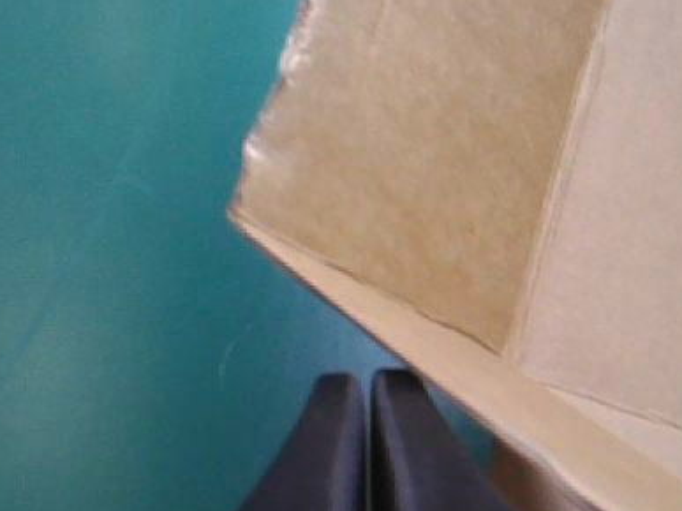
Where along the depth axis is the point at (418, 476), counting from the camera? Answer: 89 mm
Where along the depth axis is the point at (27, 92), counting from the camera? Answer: 377 mm
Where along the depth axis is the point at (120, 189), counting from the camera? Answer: 339 mm
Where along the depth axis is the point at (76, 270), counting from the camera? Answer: 316 mm
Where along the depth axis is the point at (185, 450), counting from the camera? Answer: 271 mm
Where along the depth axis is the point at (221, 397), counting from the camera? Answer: 281 mm
